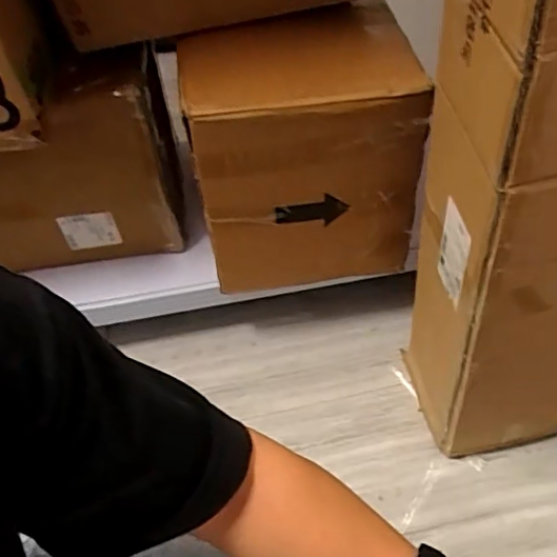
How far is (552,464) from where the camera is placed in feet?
2.872

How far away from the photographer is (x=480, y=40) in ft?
1.629

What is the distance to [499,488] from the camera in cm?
86.1

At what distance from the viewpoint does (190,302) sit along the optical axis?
3.248ft

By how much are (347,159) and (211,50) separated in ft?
0.702

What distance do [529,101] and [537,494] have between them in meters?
0.655

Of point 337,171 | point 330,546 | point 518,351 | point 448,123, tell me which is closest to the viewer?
point 330,546

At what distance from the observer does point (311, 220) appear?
844 mm

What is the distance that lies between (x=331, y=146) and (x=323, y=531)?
504 millimetres

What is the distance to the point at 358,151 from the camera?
765 millimetres

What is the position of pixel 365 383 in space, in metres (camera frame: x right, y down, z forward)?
(0.150, 0.179, 0.989)

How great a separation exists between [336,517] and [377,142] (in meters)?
0.508

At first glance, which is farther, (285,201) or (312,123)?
(285,201)

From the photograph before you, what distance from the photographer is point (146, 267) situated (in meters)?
1.011

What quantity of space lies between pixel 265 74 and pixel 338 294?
469 millimetres

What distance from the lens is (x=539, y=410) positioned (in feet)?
2.726

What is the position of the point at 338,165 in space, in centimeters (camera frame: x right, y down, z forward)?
(8.1, -14.9, 78.0)

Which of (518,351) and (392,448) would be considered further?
(392,448)

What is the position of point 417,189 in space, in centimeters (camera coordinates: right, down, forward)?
(20.0, -12.8, 82.7)

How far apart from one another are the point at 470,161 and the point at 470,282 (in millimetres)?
135

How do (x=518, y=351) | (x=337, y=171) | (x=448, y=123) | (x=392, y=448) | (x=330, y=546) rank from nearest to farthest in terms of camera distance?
(x=330, y=546) → (x=448, y=123) → (x=518, y=351) → (x=337, y=171) → (x=392, y=448)

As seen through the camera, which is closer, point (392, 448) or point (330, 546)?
point (330, 546)

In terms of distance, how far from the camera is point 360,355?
1.034 metres
